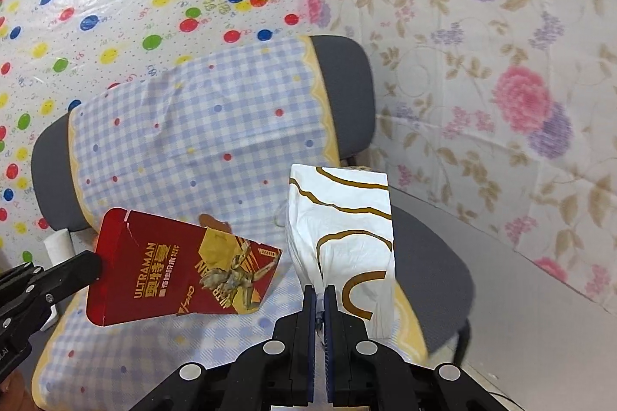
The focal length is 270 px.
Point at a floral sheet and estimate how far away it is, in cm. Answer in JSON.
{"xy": [514, 51], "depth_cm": 26.5}
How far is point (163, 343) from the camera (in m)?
0.262
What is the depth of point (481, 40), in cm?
30.5
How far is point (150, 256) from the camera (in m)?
0.145
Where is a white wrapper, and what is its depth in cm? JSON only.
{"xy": [340, 221], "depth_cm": 15.6}
